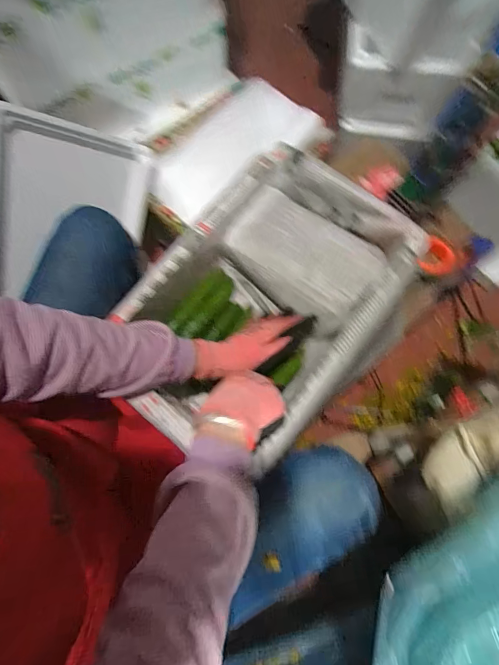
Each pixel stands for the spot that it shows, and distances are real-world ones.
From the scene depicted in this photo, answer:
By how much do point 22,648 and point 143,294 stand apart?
370 millimetres

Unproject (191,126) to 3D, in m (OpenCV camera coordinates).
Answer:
(-0.132, -0.469, 0.838)

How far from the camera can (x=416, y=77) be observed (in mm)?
855

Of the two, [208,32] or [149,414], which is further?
[208,32]

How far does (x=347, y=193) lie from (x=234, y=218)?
7.07 inches

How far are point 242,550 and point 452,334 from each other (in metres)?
0.870

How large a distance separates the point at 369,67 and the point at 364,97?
117 mm

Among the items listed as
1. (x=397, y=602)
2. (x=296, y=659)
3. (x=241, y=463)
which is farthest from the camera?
(x=296, y=659)

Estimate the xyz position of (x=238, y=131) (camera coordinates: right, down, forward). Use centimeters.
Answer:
(-2.9, -52.0, 95.4)

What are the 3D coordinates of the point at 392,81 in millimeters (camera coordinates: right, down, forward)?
(341, -597, 878)

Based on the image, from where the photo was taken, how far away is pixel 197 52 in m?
0.835

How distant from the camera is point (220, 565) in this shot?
0.293 meters

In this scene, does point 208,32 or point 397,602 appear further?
point 208,32

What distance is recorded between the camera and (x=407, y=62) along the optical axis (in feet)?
2.683

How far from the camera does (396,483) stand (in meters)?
0.550

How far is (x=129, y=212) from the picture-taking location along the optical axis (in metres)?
0.806

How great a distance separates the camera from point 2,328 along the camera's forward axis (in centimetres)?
31.6

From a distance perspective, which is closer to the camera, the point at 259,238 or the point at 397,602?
the point at 397,602

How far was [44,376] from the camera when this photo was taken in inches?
13.97

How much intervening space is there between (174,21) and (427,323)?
0.871 metres

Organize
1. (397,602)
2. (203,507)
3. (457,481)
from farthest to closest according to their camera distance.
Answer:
(457,481) > (203,507) > (397,602)

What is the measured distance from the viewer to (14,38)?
574mm

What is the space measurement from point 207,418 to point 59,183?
594 millimetres
